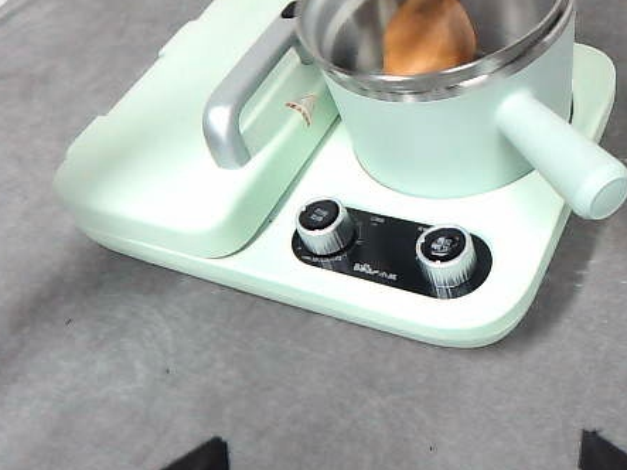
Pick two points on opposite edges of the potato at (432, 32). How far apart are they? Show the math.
True size: about 5.2 cm
Edges: (384, 40), (471, 26)
Size in pixels = sqrt((471 - 384)^2 + (40 - 26)^2) = 88 px
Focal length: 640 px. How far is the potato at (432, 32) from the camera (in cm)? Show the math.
Distance = focal length * true size / size in pixels = 640 * 5.2 / 88 = 37.8 cm
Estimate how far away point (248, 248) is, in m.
0.421
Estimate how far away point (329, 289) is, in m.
0.389
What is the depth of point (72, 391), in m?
0.456
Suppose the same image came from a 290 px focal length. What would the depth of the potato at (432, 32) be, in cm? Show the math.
Distance = focal length * true size / size in pixels = 290 * 5.2 / 88 = 17.1 cm
